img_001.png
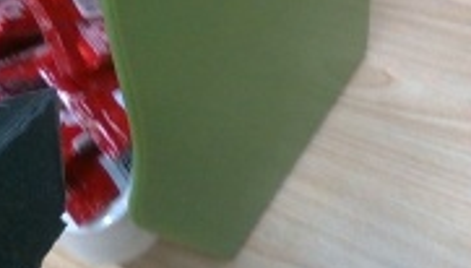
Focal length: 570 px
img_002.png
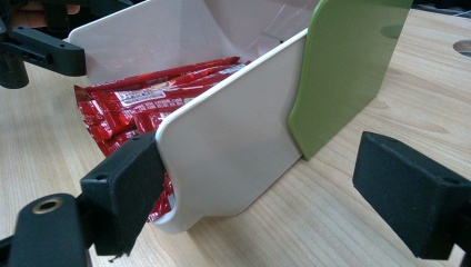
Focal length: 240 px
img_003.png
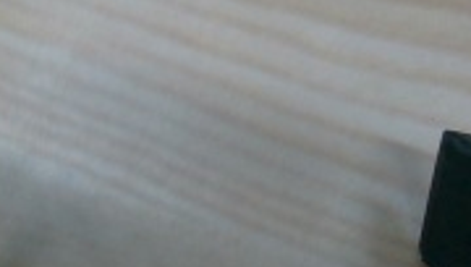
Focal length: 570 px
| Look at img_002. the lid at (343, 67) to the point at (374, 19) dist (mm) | 35 |
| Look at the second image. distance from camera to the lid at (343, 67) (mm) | 157 |
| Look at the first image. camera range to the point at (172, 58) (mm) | 121 |
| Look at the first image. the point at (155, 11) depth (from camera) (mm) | 110 |
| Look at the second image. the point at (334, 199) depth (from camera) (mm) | 177 |
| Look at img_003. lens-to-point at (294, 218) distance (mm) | 110 |
